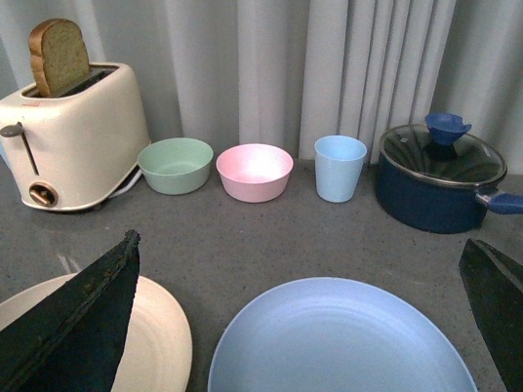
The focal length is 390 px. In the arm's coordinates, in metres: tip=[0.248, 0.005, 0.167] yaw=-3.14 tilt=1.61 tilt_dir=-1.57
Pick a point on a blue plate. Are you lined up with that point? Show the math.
Blue plate: pixel (341, 343)
Where the gripper would land if it went straight down: below the picture
Error right in the picture ≈ 0.060 m
Error up in the picture ≈ 0.175 m
Picture right, in the arm's axes = (cos(yaw), sin(yaw)) = (cos(-3.14), sin(-3.14)) = (-1.000, -0.002)
Picture up, in the arm's axes = (-sin(yaw), cos(yaw)) = (0.002, -1.000)
Move = error right × picture right + error up × picture up = 0.060 × (-1.000, -0.002) + 0.175 × (0.002, -1.000) = (-0.060, -0.175) m
Goal = tip + move = (0.248, 0.005) + (-0.060, -0.175) = (0.188, -0.170) m
Distance to move = √((-0.060)² + (-0.175)²) = 0.185 m
Lined up (within 0.02 m)? 0.185 ≥ 0.02, so no
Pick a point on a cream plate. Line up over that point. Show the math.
Cream plate: pixel (163, 330)
Where the gripper would land if it went straight down: below the picture
Error right in the picture ≈ -0.113 m
Error up in the picture ≈ 0.175 m
Picture right, in the arm's axes = (cos(yaw), sin(yaw)) = (cos(-3.14), sin(-3.14)) = (-1.000, -0.002)
Picture up, in the arm's axes = (-sin(yaw), cos(yaw)) = (0.002, -1.000)
Move = error right × picture right + error up × picture up = -0.113 × (-1.000, -0.002) + 0.175 × (0.002, -1.000) = (0.113, -0.175) m
Goal = tip + move = (0.248, 0.005) + (0.113, -0.175) = (0.361, -0.170) m
Distance to move = √(0.113² + (-0.175)²) = 0.208 m
Lined up before moving (within 0.02 m)? 0.208 ≥ 0.02, so no
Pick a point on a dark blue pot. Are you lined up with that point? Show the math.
Dark blue pot: pixel (439, 178)
Where the gripper would land if it went straight down: below the picture
Error right in the picture ≈ 0.206 m
Error up in the picture ≈ 0.344 m
Picture right, in the arm's axes = (cos(yaw), sin(yaw)) = (cos(-3.14), sin(-3.14)) = (-1.000, -0.002)
Picture up, in the arm's axes = (-sin(yaw), cos(yaw)) = (0.002, -1.000)
Move = error right × picture right + error up × picture up = 0.206 × (-1.000, -0.002) + 0.344 × (0.002, -1.000) = (-0.205, -0.344) m
Goal = tip + move = (0.248, 0.005) + (-0.205, -0.344) = (0.043, -0.339) m
Distance to move = √((-0.205)² + (-0.344)²) = 0.400 m
Lined up (within 0.02 m)? 0.400 ≥ 0.02, so no
